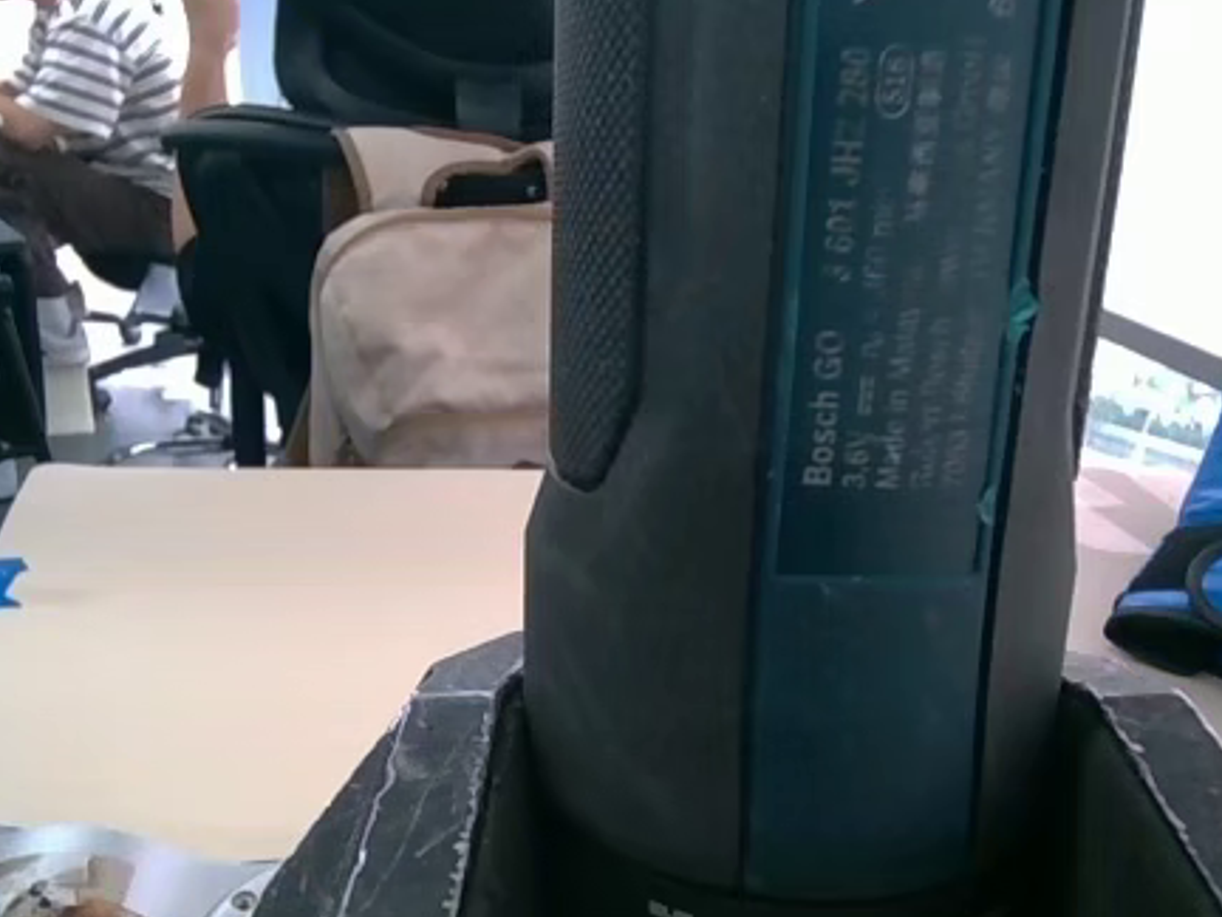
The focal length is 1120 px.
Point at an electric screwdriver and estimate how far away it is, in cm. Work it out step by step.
Pixel: (801, 561)
Endpoints: (534, 521), (1071, 548)
Span in pixels = √((1071 - 534)² + (548 - 521)²) = 538 px
True span ≈ 3.3 cm
Distance = focal length · true span / span in pixels = 1120 · 3.3 / 538 = 6.9 cm
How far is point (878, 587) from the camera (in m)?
0.064
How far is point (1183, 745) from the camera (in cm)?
7.1
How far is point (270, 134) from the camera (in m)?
0.882
